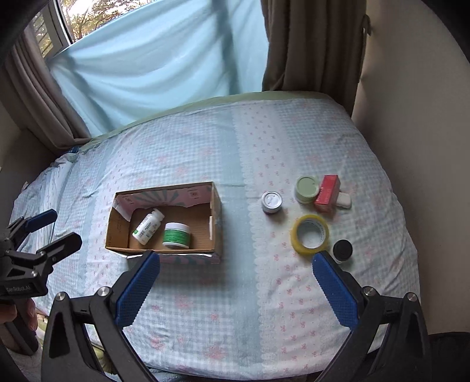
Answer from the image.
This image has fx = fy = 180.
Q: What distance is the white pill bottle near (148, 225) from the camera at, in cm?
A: 45.8 cm
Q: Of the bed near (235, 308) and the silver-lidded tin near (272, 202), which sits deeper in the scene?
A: The silver-lidded tin
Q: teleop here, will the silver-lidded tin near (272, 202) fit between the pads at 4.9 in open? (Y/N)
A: Y
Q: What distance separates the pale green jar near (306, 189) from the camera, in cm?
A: 45.2 cm
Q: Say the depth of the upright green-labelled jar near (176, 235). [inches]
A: 16.3 in
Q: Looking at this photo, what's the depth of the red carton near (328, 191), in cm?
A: 43.0 cm
